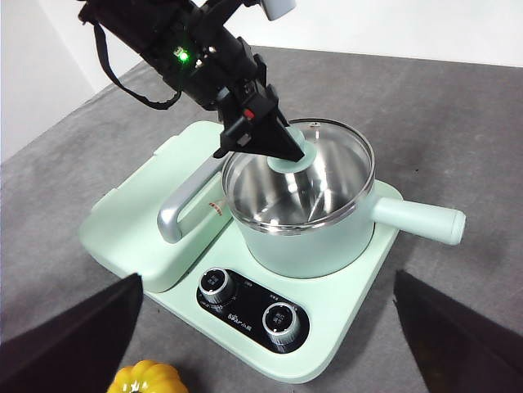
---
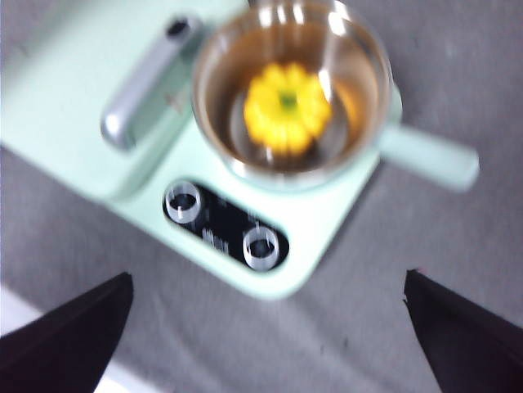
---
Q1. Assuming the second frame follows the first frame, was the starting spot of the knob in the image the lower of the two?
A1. yes

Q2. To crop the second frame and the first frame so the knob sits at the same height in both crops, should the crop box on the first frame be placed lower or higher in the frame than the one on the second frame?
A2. lower

